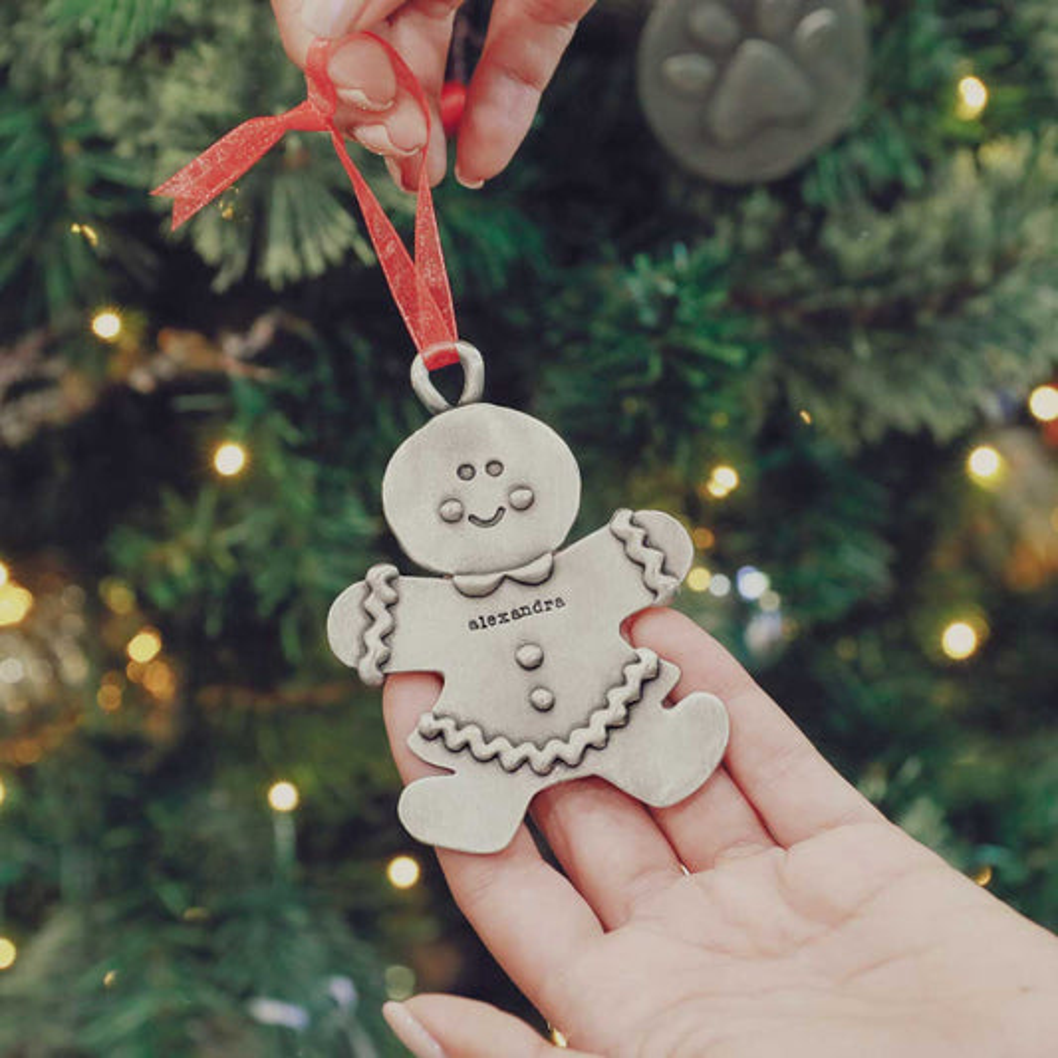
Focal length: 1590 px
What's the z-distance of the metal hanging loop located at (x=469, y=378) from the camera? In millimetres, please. 317 mm
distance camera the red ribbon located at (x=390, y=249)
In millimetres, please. 307 mm
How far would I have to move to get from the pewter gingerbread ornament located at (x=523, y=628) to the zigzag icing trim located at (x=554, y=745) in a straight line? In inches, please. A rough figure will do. 1 in
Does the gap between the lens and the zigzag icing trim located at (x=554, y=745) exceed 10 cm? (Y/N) Y
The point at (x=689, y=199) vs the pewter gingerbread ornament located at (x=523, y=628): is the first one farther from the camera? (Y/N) Y
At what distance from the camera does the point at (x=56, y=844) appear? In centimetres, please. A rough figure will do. 36 cm
